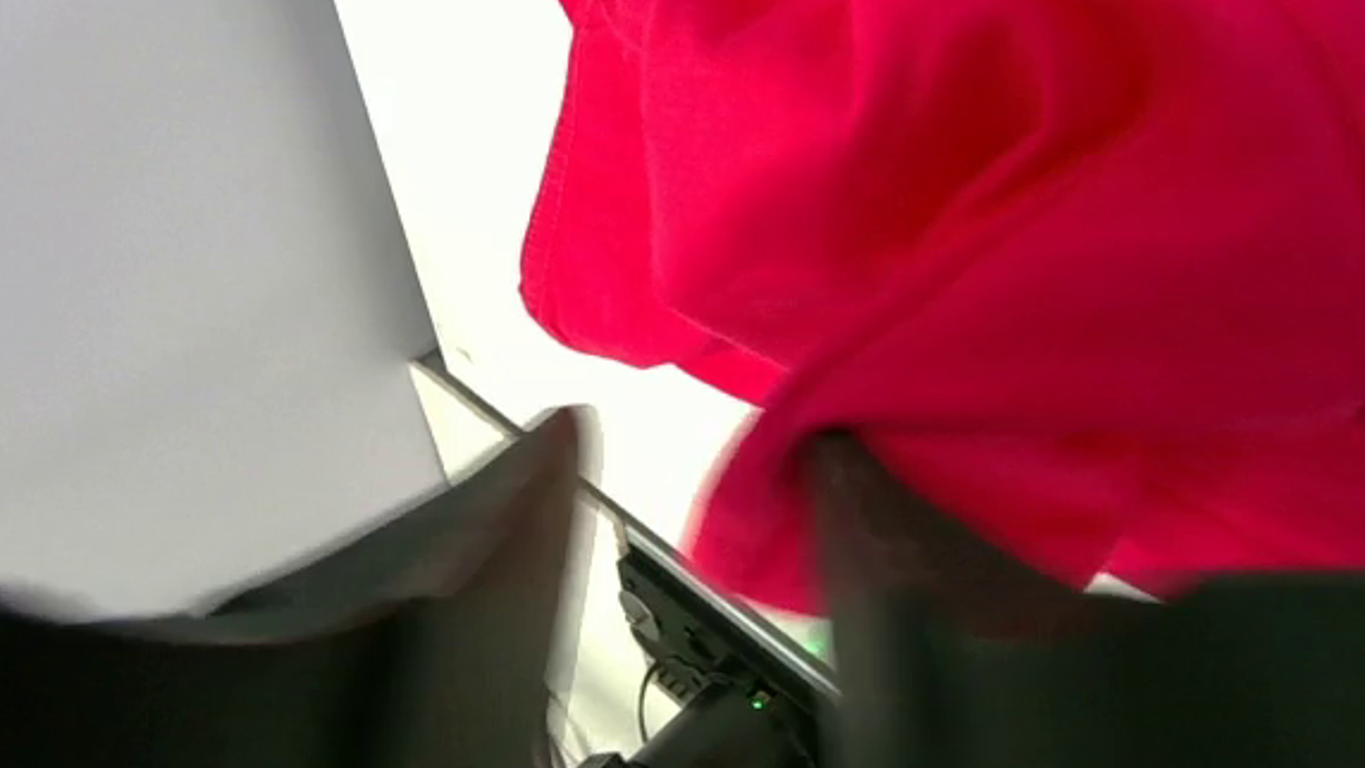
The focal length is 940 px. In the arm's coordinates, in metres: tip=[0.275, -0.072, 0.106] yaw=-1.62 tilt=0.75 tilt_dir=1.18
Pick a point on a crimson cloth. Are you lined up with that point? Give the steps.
Crimson cloth: pixel (1034, 115)
Spot straight below the gripper: (784, 363)
Offset right in the picture ≈ 0.023 m
Offset up in the picture ≈ 0.044 m
Picture right, in the arm's axes = (cos(yaw), sin(yaw)) = (cos(-1.62), sin(-1.62)) = (-0.049, -0.999)
Picture up, in the arm's axes = (-sin(yaw), cos(yaw)) = (0.999, -0.049)
Move = offset right × picture right + offset up × picture up = 0.023 × (-0.049, -0.999) + 0.044 × (0.999, -0.049) = (0.043, -0.025) m
New position = tip + move = (0.275, -0.072) + (0.043, -0.025) = (0.318, -0.097) m
Distance to move = √(0.043² + (-0.025)²) = 0.050 m
Lined up (within 0.02 m)? 0.050 ≥ 0.02, so no
